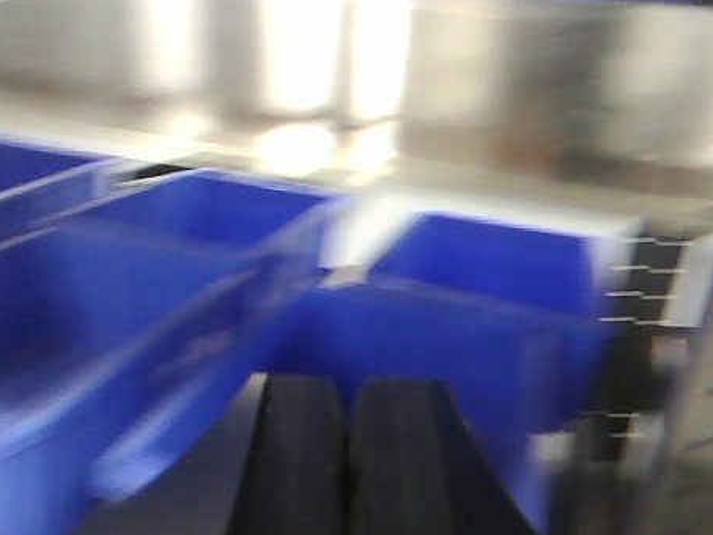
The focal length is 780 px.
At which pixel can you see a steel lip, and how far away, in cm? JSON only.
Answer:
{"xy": [318, 63], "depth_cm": 42.7}

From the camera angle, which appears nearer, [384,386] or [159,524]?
[159,524]

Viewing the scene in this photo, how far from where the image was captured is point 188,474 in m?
0.086

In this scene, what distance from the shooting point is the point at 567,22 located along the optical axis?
0.382 m

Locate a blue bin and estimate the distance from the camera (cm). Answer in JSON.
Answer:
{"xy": [82, 331], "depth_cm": 105.2}

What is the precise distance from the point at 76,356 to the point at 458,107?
79.7 centimetres

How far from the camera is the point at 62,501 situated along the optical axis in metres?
0.750

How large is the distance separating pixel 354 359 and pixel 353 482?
0.933m

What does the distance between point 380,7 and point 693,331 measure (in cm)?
34.3

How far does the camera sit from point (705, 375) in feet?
1.951

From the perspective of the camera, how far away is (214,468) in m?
0.088

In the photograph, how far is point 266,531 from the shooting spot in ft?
0.259

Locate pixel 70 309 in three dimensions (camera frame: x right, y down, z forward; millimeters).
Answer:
(-385, 56, 1038)

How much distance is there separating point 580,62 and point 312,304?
0.658 meters

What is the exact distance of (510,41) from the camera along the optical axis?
0.393 metres

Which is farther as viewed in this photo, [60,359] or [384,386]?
[60,359]

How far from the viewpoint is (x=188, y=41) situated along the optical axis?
44.6 centimetres

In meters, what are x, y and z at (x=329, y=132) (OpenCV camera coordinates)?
(-0.015, -0.076, 0.436)

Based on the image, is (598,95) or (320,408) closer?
(320,408)
